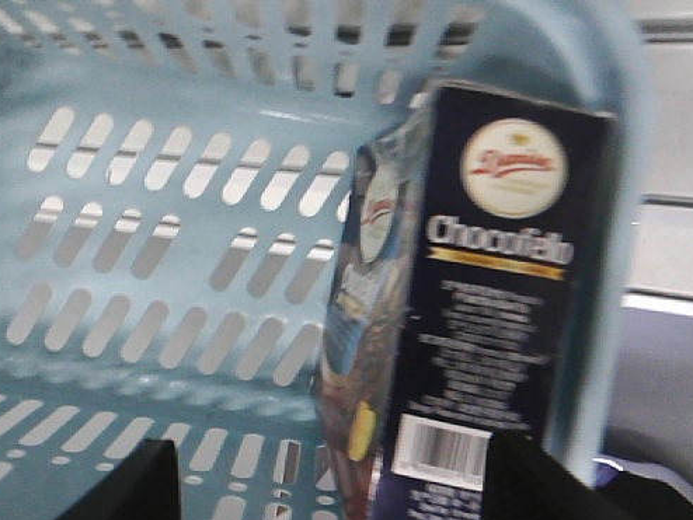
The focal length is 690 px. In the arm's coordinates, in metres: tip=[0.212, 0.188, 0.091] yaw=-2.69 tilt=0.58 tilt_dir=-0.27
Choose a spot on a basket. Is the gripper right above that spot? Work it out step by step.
Basket: at (160, 268)
Where the gripper would land: (420, 440)
Error right in the picture ≈ -0.152 m
Error up in the picture ≈ 0.049 m
Picture right, in the arm's axes = (cos(yaw), sin(yaw)) = (cos(-2.69), sin(-2.69)) = (-0.900, -0.436)
Picture up, in the arm's axes = (-sin(yaw), cos(yaw)) = (0.436, -0.900)
Move = error right × picture right + error up × picture up = -0.152 × (-0.900, -0.436) + 0.049 × (0.436, -0.900) = (0.158, 0.022) m
New position = tip + move = (0.212, 0.188) + (0.158, 0.022) = (0.370, 0.210) m
Distance to move = √(0.158² + 0.022²) = 0.160 m
Lined up (within 0.02 m)? 0.160 ≥ 0.02, so no
